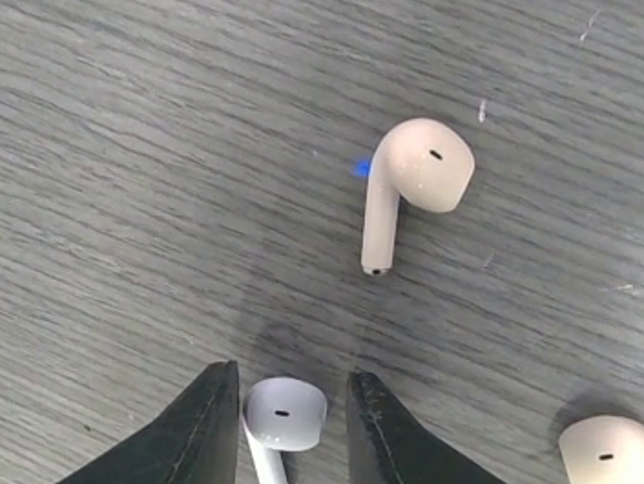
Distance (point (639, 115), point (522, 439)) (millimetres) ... 67
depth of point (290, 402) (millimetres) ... 143
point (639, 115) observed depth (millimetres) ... 131
